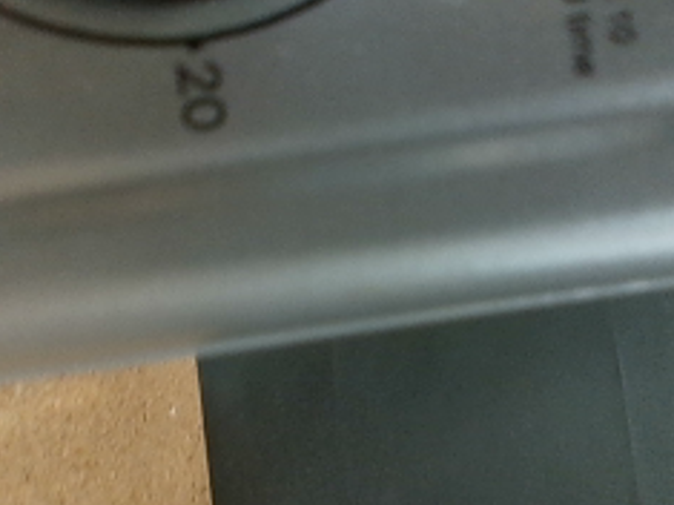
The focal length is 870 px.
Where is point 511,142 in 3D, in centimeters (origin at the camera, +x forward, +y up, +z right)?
(5.3, 0.7, 1.1)

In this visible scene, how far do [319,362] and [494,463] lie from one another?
91mm

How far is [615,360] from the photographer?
0.38 meters

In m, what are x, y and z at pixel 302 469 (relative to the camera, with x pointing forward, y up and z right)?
(0.405, -0.100, -0.016)

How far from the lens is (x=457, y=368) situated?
0.39 m

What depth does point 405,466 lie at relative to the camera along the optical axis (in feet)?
1.30

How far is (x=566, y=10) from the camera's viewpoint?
0.177ft

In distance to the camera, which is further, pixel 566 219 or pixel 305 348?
pixel 305 348

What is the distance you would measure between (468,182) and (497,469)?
356 millimetres

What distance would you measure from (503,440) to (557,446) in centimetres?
2.4

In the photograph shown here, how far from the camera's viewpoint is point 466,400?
392mm

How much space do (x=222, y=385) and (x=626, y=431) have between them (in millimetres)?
184

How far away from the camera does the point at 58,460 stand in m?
0.27

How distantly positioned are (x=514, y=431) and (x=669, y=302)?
8.8cm

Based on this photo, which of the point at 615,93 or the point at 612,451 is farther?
the point at 612,451

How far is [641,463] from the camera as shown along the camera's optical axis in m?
0.38

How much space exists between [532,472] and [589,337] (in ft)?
0.21

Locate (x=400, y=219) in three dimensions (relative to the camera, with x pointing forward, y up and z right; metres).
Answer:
(0.053, 0.002, 0.004)

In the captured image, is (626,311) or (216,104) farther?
(626,311)

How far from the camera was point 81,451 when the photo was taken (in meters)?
0.29

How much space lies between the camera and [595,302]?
384 millimetres
